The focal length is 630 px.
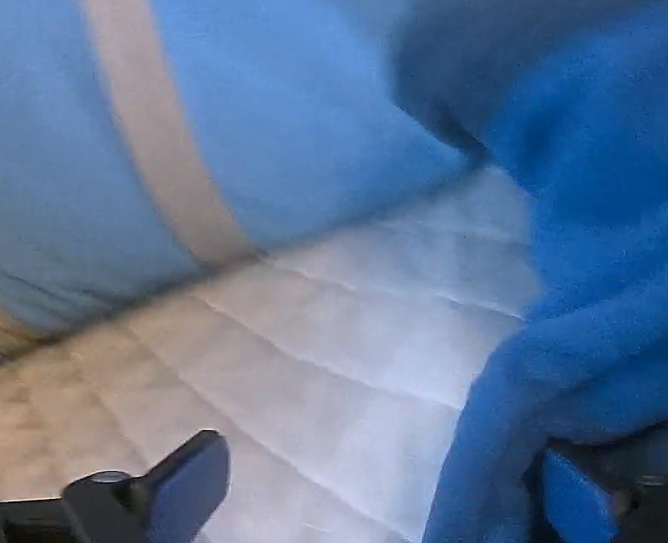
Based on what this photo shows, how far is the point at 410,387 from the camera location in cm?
24.3

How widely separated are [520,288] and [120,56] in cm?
26.7

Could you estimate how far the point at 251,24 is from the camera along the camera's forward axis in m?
0.337

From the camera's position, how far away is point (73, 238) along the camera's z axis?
0.401m

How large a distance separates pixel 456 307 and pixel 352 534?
0.108 m

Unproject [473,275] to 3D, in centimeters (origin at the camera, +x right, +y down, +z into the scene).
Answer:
(6.1, 0.2, 27.5)

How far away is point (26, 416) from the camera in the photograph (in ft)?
1.321

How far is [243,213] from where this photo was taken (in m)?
0.387

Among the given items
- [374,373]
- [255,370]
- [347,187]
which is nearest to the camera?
[374,373]

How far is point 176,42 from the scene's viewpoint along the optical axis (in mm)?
346

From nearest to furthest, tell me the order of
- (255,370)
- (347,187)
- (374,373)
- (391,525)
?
(391,525) → (374,373) → (255,370) → (347,187)

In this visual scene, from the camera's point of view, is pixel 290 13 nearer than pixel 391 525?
No

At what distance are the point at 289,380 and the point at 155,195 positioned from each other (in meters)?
0.161

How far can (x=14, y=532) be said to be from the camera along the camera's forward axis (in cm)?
8.2

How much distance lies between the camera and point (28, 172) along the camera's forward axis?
383mm

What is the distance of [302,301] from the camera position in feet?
1.126

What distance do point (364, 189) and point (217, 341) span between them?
120 millimetres

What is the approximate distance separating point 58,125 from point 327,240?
0.188 m

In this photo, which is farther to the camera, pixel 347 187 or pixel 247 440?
pixel 347 187

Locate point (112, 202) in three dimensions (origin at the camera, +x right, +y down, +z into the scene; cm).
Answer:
(-14.1, -4.4, 38.7)

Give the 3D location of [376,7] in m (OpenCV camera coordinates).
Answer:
(0.022, -0.145, 0.326)

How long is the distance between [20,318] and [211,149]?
0.212 meters
